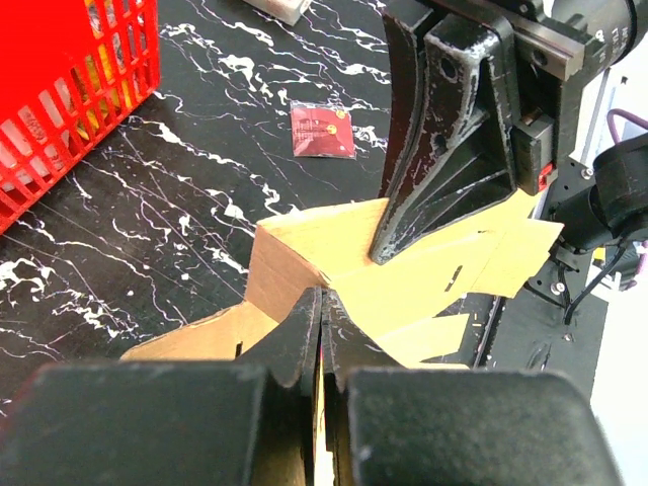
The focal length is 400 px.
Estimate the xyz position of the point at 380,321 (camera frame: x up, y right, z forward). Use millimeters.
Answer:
(-52, 38, 277)

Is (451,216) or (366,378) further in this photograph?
(451,216)

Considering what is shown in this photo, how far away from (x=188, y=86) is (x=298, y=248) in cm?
34.3

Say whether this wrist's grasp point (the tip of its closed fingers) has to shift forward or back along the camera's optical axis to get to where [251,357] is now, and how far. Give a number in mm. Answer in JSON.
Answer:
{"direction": "back", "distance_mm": 66}

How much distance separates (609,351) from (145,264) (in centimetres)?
49.5

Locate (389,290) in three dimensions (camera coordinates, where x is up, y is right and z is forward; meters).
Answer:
(-0.028, 0.041, 0.254)

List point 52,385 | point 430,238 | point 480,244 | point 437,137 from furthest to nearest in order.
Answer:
point 480,244 → point 430,238 → point 437,137 → point 52,385

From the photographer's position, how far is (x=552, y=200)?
47.4 cm

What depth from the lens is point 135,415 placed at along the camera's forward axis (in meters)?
0.031

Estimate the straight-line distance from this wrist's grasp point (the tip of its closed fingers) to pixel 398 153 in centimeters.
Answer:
7.7

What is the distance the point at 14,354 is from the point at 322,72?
0.423 metres

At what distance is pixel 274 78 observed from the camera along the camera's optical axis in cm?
46.1

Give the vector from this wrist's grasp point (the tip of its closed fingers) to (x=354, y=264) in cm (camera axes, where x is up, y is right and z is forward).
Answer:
(1.0, 1.8, 6.3)

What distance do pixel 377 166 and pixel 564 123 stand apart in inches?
11.94

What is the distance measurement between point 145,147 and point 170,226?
0.091 meters

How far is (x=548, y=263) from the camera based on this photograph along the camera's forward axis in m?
0.444

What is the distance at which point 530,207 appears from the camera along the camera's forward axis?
0.277 m

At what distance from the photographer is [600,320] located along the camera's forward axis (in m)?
0.439

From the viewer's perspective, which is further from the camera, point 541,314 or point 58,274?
point 541,314

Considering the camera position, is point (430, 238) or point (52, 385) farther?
point (430, 238)

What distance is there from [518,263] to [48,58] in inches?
15.23

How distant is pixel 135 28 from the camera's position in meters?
0.324

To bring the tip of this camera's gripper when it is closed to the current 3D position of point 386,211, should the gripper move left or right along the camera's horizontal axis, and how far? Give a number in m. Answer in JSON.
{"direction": "right", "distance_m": 0.031}

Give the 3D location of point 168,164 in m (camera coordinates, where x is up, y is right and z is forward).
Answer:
(0.083, -0.159, 0.399)

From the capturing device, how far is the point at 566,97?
0.141 meters

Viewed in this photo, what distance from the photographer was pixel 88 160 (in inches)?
15.11

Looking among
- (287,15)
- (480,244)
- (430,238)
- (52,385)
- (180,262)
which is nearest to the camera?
(52,385)
